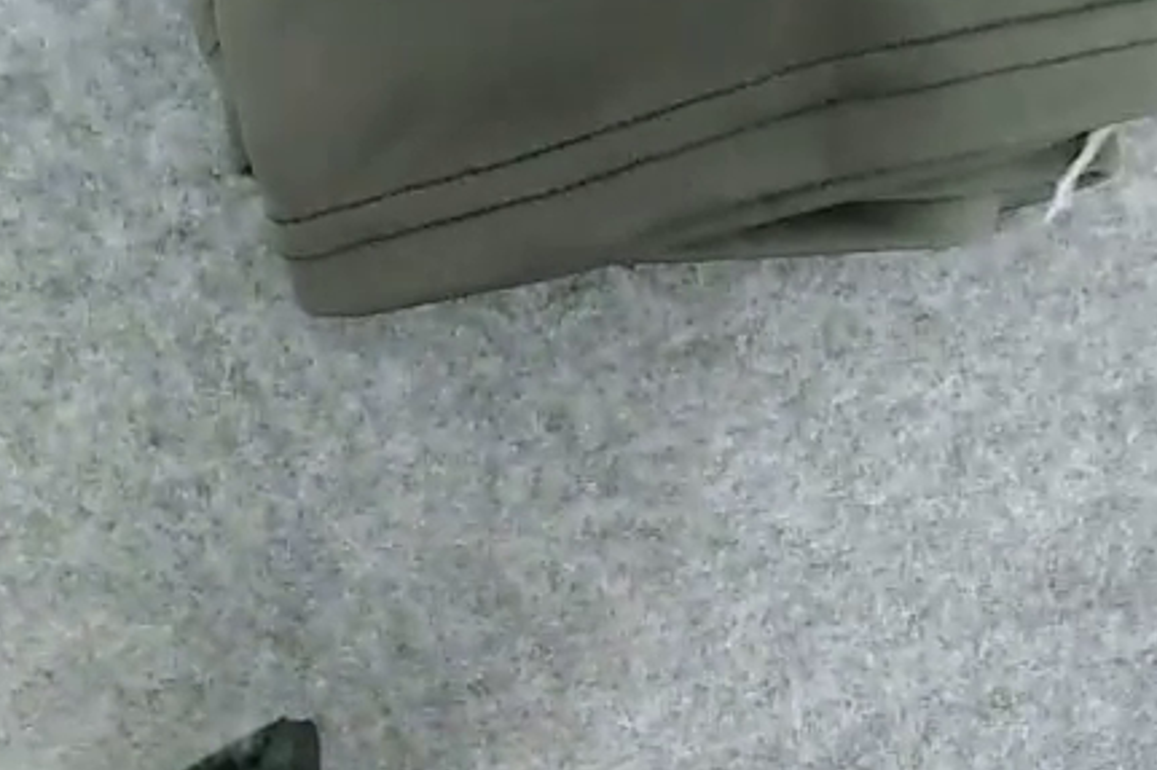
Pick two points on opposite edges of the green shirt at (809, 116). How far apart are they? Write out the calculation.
True size ≈ 14.0 cm
Edge pixels: (229, 116), (1147, 116)
Apparent size = 1147 - 229 = 918 px
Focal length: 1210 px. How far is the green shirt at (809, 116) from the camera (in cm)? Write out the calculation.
Depth = focal length × true size / apparent size = 1210 × 14.0 / 918 = 18.5 cm
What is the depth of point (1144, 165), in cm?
22.3
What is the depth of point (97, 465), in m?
0.232
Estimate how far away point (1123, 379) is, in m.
0.233
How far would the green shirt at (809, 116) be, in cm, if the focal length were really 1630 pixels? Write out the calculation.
Depth = focal length × true size / apparent size = 1630 × 14.0 / 918 = 24.9 cm
